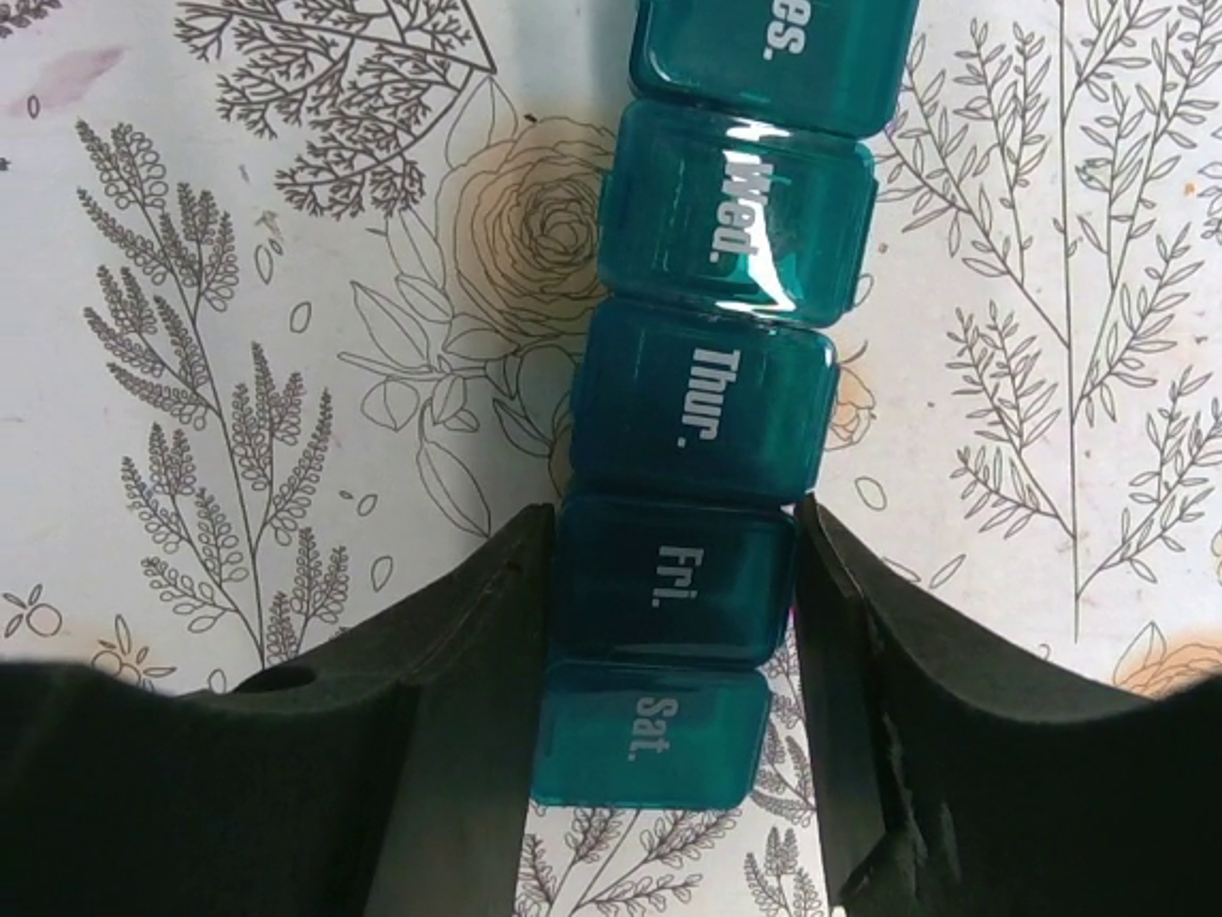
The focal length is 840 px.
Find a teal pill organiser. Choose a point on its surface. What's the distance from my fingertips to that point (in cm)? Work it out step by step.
Where the fingertips would meet: at (675, 522), depth: about 14.9 cm
Teal pill organiser: at (732, 214), depth: about 12.3 cm
Forward = object depth - fingertip depth = 12.3 - 14.9 = -2.6 cm
Right of the fingertips: about 0.9 cm
Down from the fingertips: about -4.8 cm
Total distance = sqrt(forward^2 + right^2 + down^2) = sqrt((-2.6)^2 + 0.9^2 + (-4.8)^2) = 5.5 cm
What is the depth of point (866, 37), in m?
0.118
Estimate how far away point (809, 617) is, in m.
0.127
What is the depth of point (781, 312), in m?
0.128
